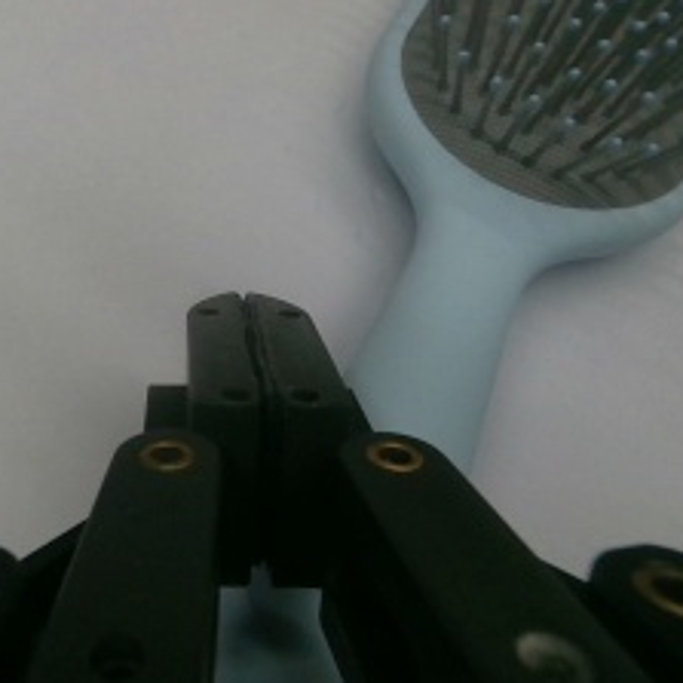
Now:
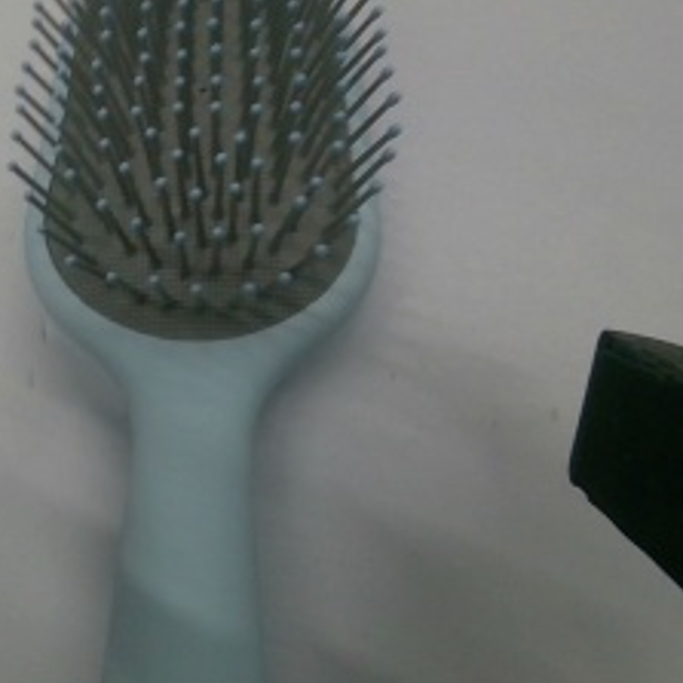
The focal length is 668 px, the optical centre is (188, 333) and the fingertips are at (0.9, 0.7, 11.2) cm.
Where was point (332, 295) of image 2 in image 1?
[653, 206]
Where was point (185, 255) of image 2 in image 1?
[533, 115]
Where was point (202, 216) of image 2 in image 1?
[566, 93]
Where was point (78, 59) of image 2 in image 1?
out of view
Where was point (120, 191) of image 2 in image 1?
[498, 37]
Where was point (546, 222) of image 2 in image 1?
out of view
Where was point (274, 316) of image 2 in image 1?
[591, 201]
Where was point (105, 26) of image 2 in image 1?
out of view
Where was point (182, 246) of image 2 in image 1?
[533, 107]
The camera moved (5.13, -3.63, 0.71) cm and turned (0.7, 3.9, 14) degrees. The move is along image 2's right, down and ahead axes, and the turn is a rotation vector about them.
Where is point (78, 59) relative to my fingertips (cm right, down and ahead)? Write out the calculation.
In image 1: out of view, so can't triangulate
Depth by eye ≈ 11.8 cm
Right of the camera = (x - centre x) · depth / focal length = (78 - 188) · 11.8 / 668 = -1.9 cm
Down from the camera = (y - centre y) · depth / focal length = (59 - 333) · 11.8 / 668 = -4.8 cm
Offset = (right, down, depth) - fingertips = (-1.9, -4.8, 11.8) - (0.9, 0.7, 11.2) = (-2.8, -5.5, 0.6) cm
Between the fingers? no
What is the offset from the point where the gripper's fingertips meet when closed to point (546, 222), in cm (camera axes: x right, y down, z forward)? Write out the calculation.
In image 1: out of view, so can't triangulate
Depth by eye ≈ 14.7 cm
Right of the camera = (x - centre x) · depth / focal length = (546 - 188) · 14.7 / 668 = 7.9 cm
Down from the camera = (y - centre y) · depth / focal length = (222 - 333) · 14.7 / 668 = -2.4 cm
Offset = (right, down, depth) - fingertips = (7.9, -2.4, 14.7) - (0.9, 0.7, 11.2) = (7.0, -3.1, 3.5) cm
Between the fingers? no
